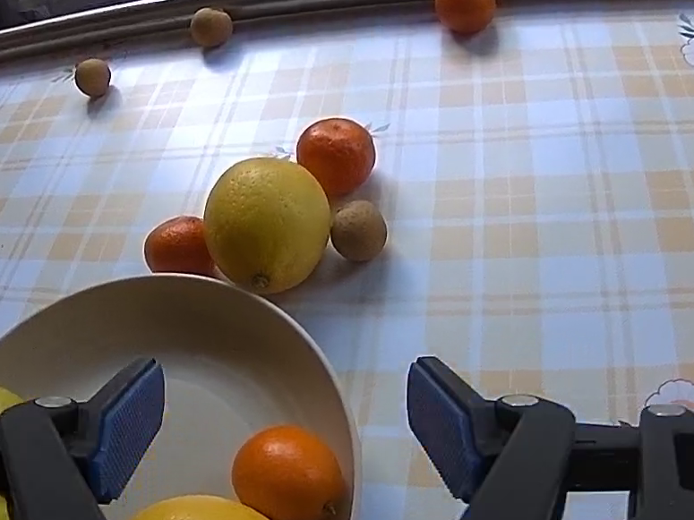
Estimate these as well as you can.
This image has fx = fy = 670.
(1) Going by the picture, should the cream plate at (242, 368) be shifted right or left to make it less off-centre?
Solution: right
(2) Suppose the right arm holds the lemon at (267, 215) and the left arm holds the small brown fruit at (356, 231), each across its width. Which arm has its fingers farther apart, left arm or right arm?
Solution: right arm
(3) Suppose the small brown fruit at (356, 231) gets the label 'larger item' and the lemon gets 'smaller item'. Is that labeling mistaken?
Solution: yes
